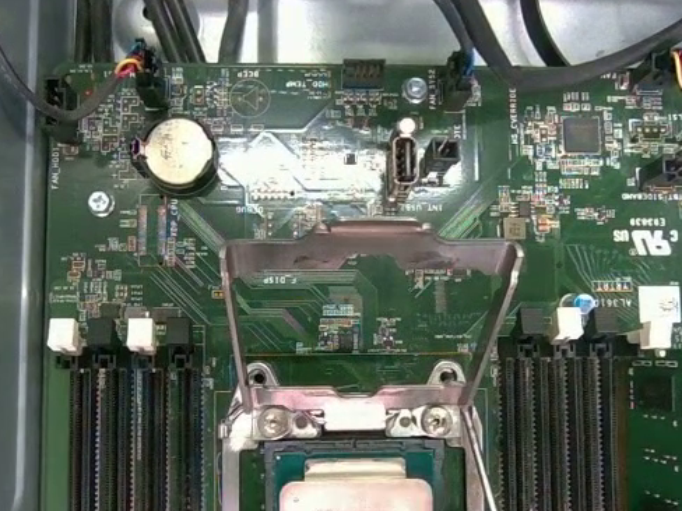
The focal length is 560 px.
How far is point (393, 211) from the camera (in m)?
0.167
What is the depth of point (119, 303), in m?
0.162
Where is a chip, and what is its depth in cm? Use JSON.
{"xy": [580, 130], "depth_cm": 17.0}
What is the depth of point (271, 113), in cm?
16.8
